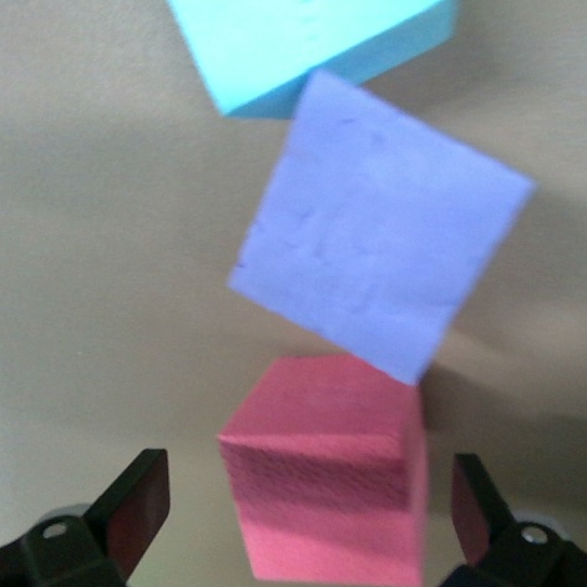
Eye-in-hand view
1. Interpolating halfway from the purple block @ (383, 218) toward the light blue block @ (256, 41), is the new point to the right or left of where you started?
left
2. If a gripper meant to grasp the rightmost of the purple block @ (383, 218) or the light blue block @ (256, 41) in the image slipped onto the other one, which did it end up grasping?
the light blue block
